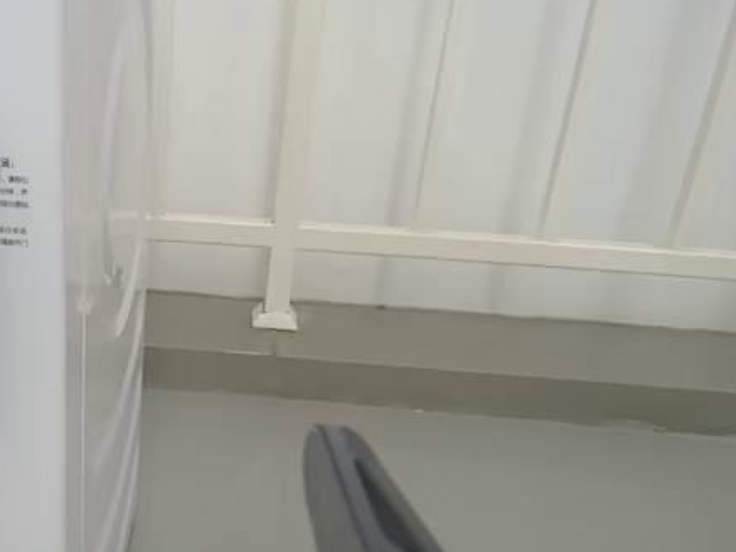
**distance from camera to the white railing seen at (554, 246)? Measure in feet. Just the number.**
4.4

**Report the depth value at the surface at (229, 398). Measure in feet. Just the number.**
4.0

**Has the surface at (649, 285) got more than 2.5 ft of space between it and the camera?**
Yep.

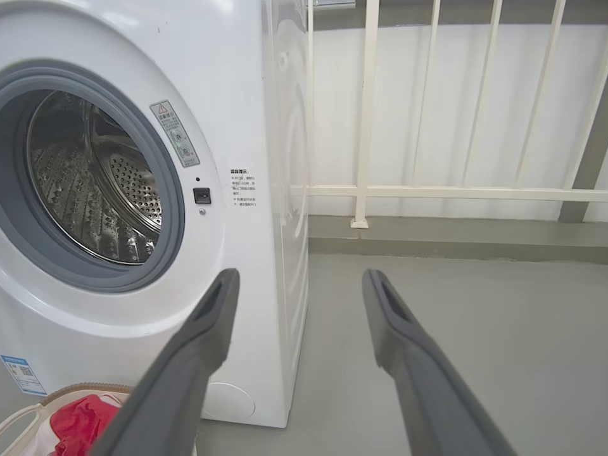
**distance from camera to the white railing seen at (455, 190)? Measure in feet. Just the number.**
3.8

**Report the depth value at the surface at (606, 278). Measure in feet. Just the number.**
3.3

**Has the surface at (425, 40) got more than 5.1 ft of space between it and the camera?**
Nope.

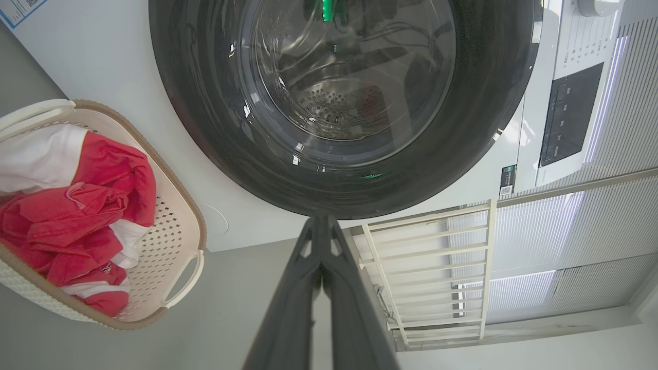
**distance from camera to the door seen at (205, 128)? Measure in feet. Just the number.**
1.3

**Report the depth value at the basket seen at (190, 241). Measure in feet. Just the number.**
1.4

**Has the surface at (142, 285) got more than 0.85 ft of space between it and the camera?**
Yep.

